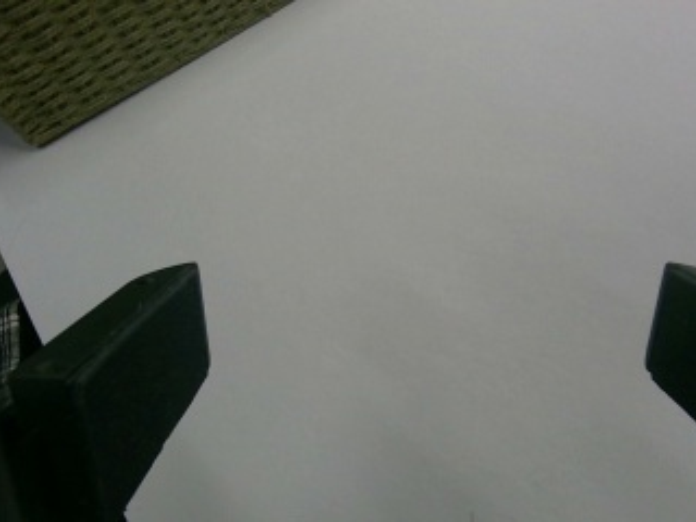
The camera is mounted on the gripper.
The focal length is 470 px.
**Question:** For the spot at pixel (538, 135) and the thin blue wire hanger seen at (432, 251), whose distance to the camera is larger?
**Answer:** Not in view

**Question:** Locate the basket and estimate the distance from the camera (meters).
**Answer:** (85, 55), 0.387 meters

